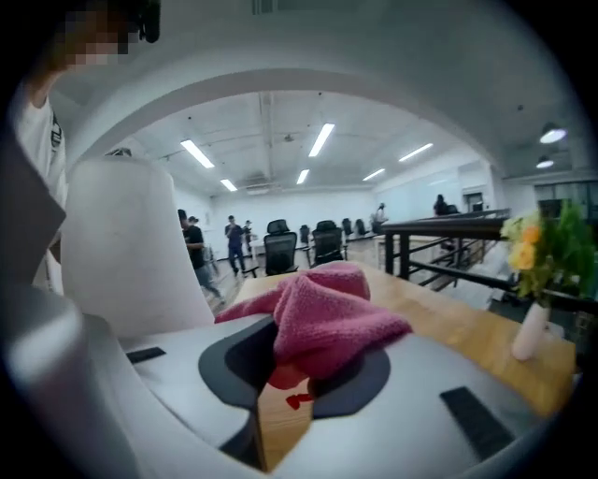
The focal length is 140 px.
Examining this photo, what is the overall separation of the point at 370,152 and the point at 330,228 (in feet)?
12.88

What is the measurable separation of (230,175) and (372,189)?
5.89 metres

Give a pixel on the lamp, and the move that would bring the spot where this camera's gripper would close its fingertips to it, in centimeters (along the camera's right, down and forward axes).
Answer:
[322,139], offset (49.0, -205.6, 240.2)

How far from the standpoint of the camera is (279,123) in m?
2.62

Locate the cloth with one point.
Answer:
[332, 308]

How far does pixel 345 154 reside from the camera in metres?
4.30

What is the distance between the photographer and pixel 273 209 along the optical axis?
213.47 inches

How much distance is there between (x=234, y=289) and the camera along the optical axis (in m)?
2.71

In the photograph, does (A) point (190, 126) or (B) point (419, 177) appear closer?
(A) point (190, 126)

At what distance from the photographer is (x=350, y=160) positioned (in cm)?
468.5

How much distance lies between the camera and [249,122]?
228.6 centimetres

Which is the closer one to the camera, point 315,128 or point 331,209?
point 315,128

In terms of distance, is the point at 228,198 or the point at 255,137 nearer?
the point at 255,137

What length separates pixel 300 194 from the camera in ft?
18.02

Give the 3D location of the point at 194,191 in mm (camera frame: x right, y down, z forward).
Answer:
(-3551, -1606, 4041)

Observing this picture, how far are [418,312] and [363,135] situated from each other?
14.825 feet

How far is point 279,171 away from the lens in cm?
509.4

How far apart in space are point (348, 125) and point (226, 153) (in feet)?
10.70

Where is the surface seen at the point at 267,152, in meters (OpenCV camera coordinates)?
(-0.889, -2.453, 3.594)
